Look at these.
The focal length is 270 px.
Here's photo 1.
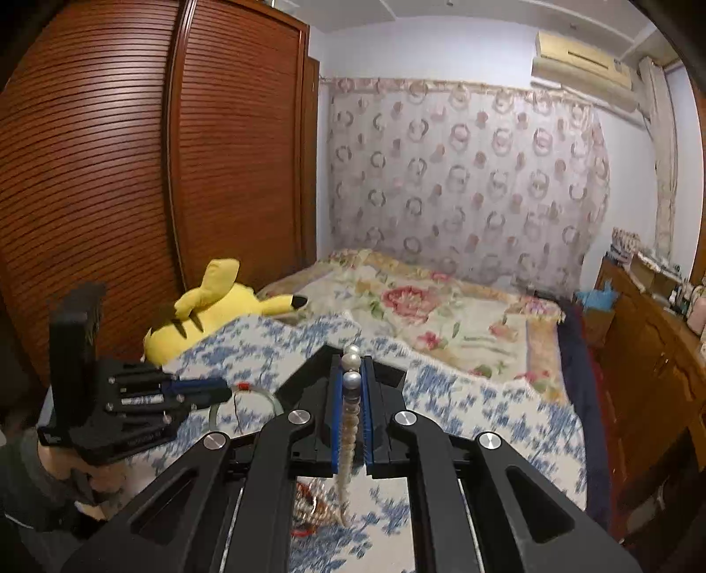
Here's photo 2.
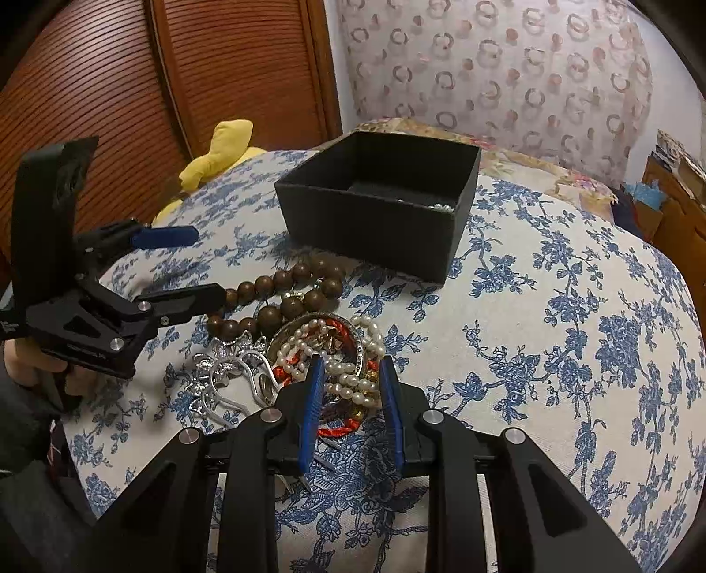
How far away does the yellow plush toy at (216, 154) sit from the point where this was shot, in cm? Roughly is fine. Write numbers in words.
fifty-three centimetres
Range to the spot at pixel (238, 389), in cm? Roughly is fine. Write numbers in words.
fourteen centimetres
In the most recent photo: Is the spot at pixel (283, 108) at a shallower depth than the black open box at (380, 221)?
no
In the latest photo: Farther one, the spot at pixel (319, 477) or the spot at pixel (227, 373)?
the spot at pixel (227, 373)
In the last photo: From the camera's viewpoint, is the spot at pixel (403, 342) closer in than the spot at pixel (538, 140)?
yes
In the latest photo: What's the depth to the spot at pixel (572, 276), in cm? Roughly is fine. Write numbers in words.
sixteen centimetres
